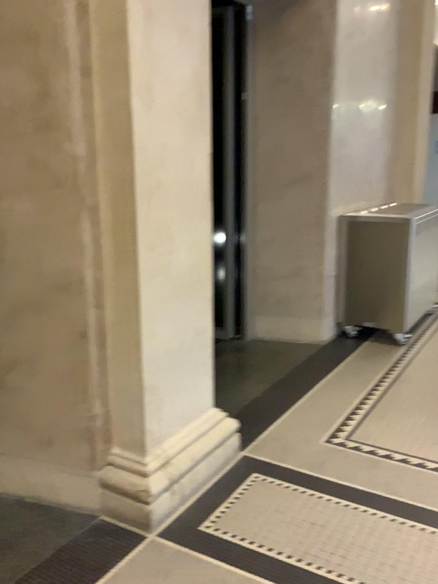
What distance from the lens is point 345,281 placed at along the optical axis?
15.2ft

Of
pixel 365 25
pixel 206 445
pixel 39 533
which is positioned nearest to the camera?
pixel 39 533

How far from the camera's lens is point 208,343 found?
110 inches

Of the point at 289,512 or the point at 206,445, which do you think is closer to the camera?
the point at 289,512

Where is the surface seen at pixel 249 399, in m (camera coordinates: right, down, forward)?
(0.19, 0.67, 3.56)

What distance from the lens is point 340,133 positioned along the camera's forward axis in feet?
14.9

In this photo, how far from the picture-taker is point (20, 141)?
85.6 inches

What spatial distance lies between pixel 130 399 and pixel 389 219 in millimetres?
2825

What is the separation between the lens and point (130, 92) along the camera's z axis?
2.07 m

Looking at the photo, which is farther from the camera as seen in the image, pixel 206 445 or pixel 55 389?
pixel 206 445

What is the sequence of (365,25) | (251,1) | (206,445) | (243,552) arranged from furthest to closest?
(365,25)
(251,1)
(206,445)
(243,552)

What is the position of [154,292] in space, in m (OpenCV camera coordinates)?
(-0.26, 0.00, 2.38)

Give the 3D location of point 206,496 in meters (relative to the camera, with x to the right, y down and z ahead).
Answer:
(-0.06, 0.91, 2.57)

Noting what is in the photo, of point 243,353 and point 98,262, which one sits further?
point 243,353

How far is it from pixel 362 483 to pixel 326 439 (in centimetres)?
43

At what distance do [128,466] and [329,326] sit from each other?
8.78ft

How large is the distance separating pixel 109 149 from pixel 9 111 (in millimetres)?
399

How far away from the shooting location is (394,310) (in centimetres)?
449

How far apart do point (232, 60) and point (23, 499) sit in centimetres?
326

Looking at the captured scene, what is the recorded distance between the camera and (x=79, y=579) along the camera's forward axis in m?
2.07

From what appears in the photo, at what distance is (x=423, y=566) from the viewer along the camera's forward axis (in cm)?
210

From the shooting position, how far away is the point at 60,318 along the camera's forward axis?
7.57 ft

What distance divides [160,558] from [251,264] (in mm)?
2752
